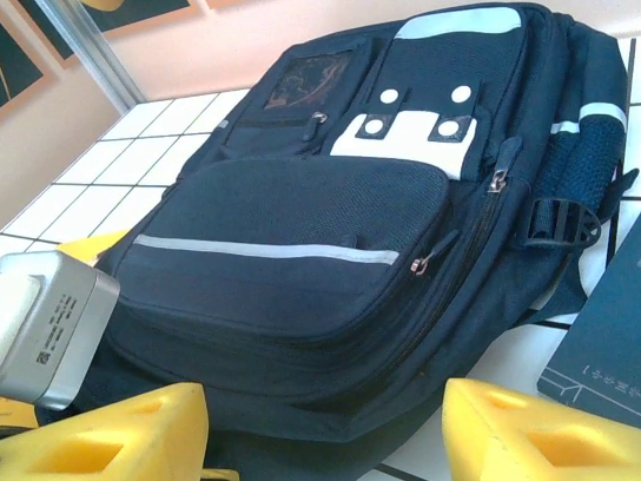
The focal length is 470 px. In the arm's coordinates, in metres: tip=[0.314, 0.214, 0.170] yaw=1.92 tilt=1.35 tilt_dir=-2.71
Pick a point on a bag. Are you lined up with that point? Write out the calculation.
Bag: pixel (374, 217)
Where the gripper would land if it went straight down: below the image
Error right in the image ≈ -0.001 m
Error up in the image ≈ 0.173 m
Image right, in the arm's axes = (cos(yaw), sin(yaw)) = (cos(1.92), sin(1.92)) = (-0.342, 0.940)
Image up, in the arm's axes = (-sin(yaw), cos(yaw)) = (-0.940, -0.342)
Move = error right × image right + error up × image up = -0.001 × (-0.342, 0.940) + 0.173 × (-0.940, -0.342) = (-0.162, -0.060) m
Target = tip + move = (0.314, 0.214) + (-0.162, -0.060) = (0.152, 0.154) m
Length of the move = √((-0.162)² + (-0.060)²) = 0.173 m
Lined up (within 0.02 m)? 0.173 ≥ 0.02, so no
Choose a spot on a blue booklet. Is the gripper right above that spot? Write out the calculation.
Blue booklet: pixel (619, 367)
Where the gripper would land if it went straight down: below the image
Error right in the image ≈ 0.091 m
Error up in the image ≈ 0.075 m
Image right, in the arm's axes = (cos(yaw), sin(yaw)) = (cos(1.92), sin(1.92)) = (-0.342, 0.940)
Image up, in the arm's axes = (-sin(yaw), cos(yaw)) = (-0.940, -0.342)
Move = error right × image right + error up × image up = 0.091 × (-0.342, 0.940) + 0.075 × (-0.940, -0.342) = (-0.102, 0.060) m
Target = tip + move = (0.314, 0.214) + (-0.102, 0.060) = (0.212, 0.274) m
Length of the move = √((-0.102)² + 0.060²) = 0.118 m
Lined up (within 0.02 m)? 0.118 ≥ 0.02, so no
